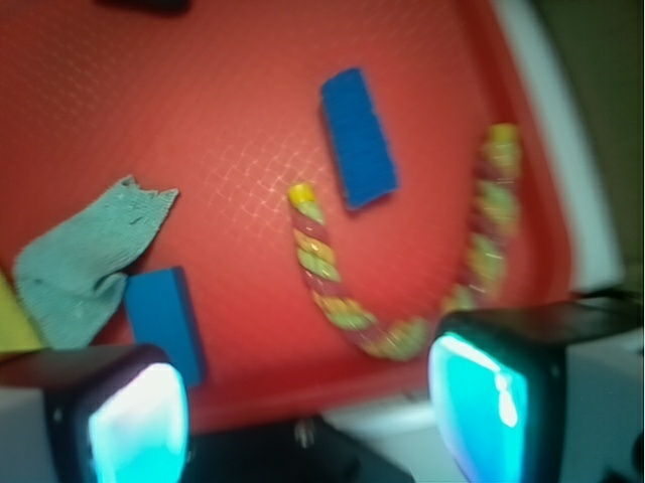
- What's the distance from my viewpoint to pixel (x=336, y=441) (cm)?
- ~15.6 cm.
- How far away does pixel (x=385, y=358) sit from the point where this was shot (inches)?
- ~6.5 in.
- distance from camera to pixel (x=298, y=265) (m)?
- ~0.176 m.
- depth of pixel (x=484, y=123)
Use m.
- ~0.181 m.
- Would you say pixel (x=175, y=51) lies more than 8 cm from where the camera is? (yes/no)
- Yes.
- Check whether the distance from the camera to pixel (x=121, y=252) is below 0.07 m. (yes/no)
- No.
